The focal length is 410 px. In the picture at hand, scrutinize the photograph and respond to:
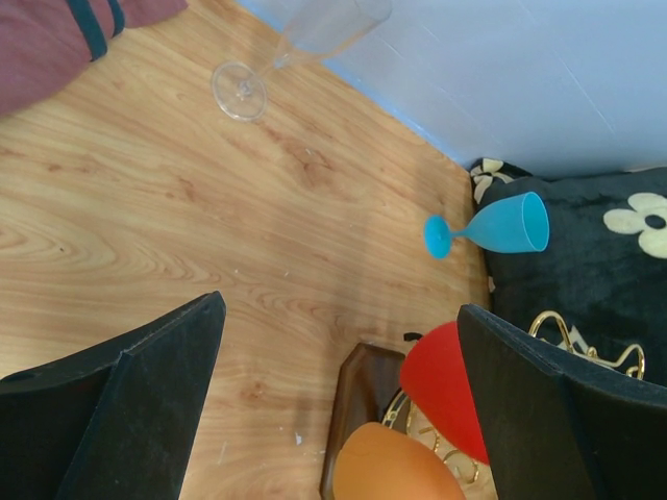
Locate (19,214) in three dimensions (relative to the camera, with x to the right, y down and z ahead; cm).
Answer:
(-25.6, -3.2, 32.1)

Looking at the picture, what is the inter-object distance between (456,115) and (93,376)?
65.4 cm

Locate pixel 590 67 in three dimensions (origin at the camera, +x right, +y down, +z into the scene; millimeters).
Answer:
(316, -235, 507)

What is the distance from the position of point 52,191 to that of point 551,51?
0.558m

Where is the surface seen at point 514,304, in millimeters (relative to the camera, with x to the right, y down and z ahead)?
(297, 87, 691)

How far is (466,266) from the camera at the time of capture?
73.9 centimetres

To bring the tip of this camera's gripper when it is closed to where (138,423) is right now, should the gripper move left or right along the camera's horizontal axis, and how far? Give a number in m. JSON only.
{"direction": "left", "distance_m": 0.044}

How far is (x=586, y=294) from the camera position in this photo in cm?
61.0

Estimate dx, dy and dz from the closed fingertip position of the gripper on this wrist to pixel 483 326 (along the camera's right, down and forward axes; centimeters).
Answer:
(4.4, 0.4, -2.7)

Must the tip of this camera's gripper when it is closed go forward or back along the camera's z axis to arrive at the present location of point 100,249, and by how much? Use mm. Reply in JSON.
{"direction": "forward", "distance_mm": 207}

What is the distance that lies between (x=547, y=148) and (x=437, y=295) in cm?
31.6

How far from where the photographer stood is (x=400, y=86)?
1.940ft

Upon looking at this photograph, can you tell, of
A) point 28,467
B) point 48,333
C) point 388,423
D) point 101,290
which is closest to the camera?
point 28,467

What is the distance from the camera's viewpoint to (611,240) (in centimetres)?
60.1

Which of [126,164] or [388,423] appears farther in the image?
[388,423]

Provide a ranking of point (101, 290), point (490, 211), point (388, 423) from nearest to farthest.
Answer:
point (101, 290) < point (388, 423) < point (490, 211)

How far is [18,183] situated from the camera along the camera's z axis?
32.2 cm

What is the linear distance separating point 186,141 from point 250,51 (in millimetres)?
149

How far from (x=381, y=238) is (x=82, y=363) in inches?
20.96

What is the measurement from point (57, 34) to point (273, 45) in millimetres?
248

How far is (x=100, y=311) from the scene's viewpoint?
0.352m

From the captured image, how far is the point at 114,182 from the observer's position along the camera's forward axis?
369 mm

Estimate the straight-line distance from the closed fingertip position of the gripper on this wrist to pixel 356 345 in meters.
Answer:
0.409

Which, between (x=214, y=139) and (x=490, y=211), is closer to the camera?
(x=214, y=139)

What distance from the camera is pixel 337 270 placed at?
53.5cm

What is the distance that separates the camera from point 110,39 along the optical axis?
1.244 feet
